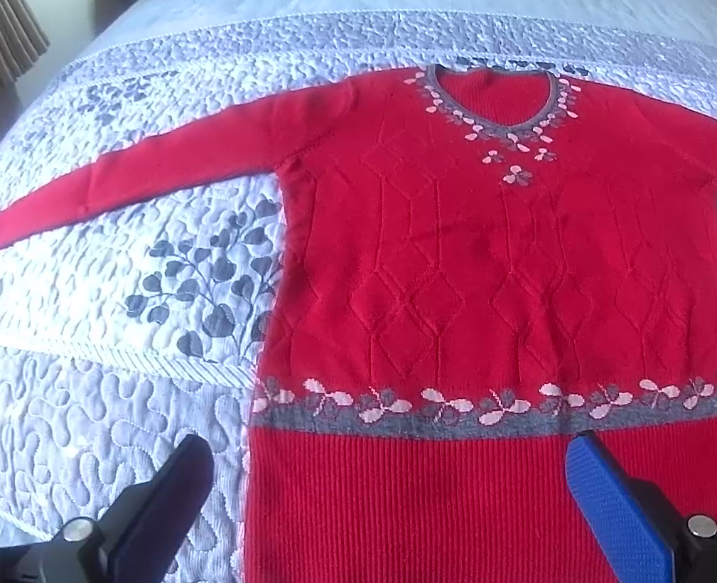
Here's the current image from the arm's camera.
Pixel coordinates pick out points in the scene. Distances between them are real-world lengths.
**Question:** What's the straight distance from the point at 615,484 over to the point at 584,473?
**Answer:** The distance is about 0.017 metres.

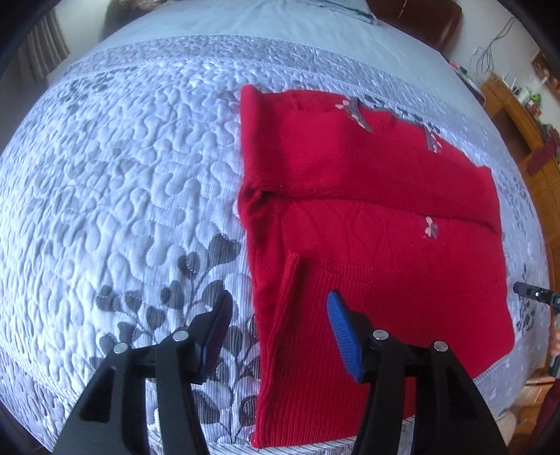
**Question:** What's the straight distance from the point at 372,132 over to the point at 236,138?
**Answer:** The distance is about 0.183 metres.

